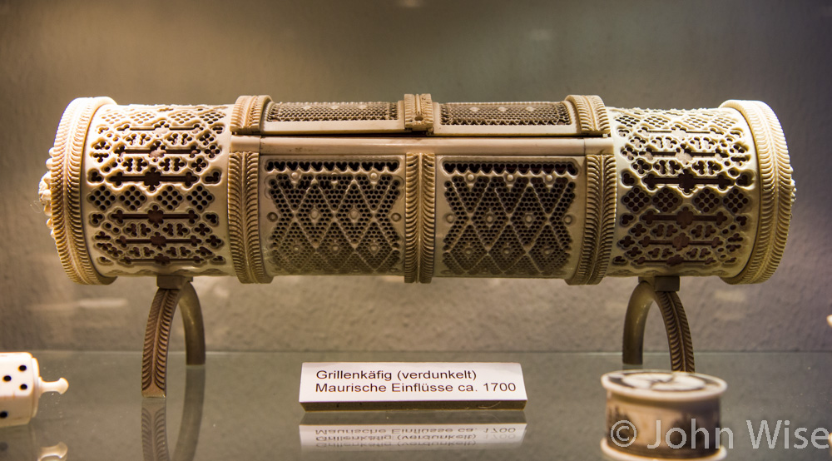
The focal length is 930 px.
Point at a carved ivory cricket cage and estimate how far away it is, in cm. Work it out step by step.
Pixel: (418, 199)
Opposite edges: (40, 193), (791, 199)
Apparent size = √((791 − 40)² + (199 − 193)²) = 751 px
Physical size ≈ 21.4 cm
Distance from the camera = focal length × physical size / apparent size = 930 × 21.4 / 751 = 26.5 cm
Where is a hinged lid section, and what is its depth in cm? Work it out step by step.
Pixel: (421, 117)
Opposite edges: (235, 117), (604, 117)
Apparent size = 604 − 235 = 369 px
Physical size ≈ 10.6 cm
Distance from the camera = focal length × physical size / apparent size = 930 × 10.6 / 369 = 26.7 cm
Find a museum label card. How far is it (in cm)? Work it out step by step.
Pixel: (411, 385)
Opposite edges: (301, 385), (524, 385)
Apparent size = 524 − 301 = 223 px
Physical size ≈ 6.1 cm
Distance from the camera = focal length × physical size / apparent size = 930 × 6.1 / 223 = 25.4 cm
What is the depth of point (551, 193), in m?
0.265
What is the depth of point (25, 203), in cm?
33.8
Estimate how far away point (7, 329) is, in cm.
34.4
